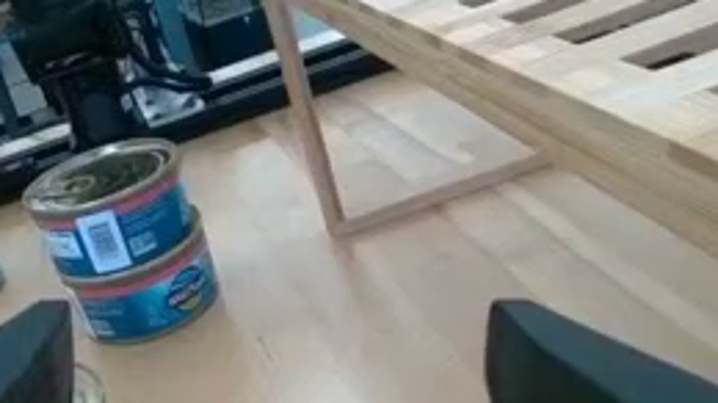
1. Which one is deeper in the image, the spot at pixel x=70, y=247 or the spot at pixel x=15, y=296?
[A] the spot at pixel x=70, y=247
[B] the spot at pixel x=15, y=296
[B] the spot at pixel x=15, y=296
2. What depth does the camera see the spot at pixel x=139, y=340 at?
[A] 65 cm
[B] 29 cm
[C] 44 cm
[C] 44 cm
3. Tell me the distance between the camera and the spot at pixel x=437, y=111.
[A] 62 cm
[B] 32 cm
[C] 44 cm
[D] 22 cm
[A] 62 cm
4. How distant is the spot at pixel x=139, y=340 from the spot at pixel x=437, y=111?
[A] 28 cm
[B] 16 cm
[A] 28 cm
